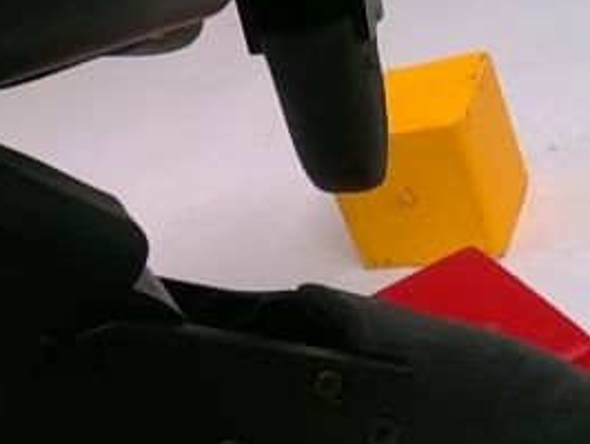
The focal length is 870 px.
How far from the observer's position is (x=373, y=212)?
10.22 inches

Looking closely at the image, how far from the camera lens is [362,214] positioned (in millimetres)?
261

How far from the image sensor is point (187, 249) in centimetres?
33.5

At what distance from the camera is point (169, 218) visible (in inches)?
14.24

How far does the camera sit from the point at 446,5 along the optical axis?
429 millimetres

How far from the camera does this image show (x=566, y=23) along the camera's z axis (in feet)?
1.206
